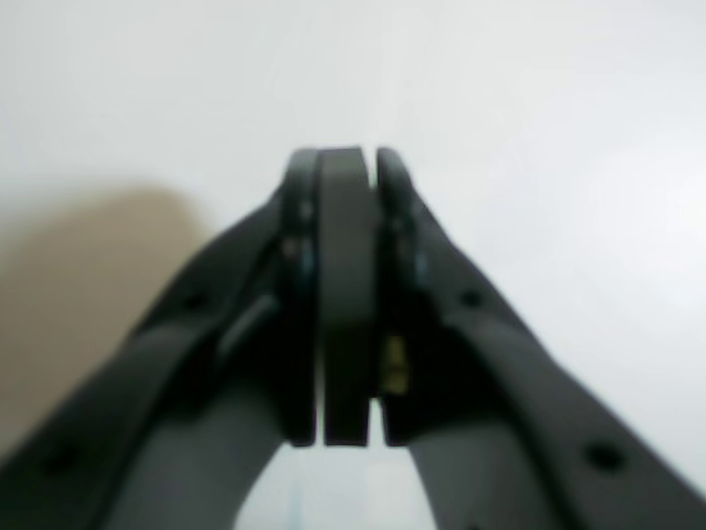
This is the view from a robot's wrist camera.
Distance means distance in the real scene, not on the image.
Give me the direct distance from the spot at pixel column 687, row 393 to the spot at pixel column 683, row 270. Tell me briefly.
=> roughly 1.1 inches
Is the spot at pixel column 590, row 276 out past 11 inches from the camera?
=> no
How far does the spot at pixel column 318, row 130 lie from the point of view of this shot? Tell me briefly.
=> 6.0 inches or so.
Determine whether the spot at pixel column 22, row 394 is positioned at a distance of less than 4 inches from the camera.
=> no
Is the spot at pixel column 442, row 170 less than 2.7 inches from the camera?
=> no
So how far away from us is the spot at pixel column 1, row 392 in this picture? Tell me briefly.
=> Looks like 5.9 inches.
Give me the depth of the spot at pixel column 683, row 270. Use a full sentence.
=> The camera is 6.2 inches from the spot at pixel column 683, row 270.
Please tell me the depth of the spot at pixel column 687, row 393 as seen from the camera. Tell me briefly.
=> Around 6.2 inches.
